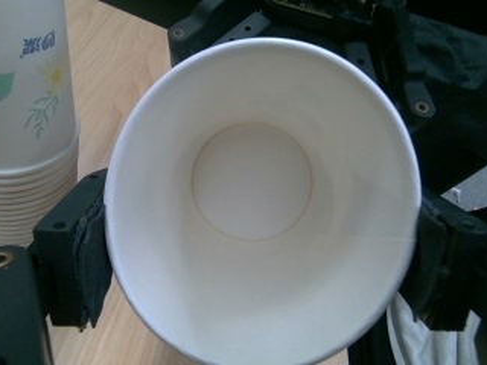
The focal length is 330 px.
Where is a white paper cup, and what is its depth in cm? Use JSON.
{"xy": [264, 192], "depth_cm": 12.8}
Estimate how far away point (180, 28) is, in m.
0.146
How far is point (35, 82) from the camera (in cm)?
13.2
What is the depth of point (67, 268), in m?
0.069
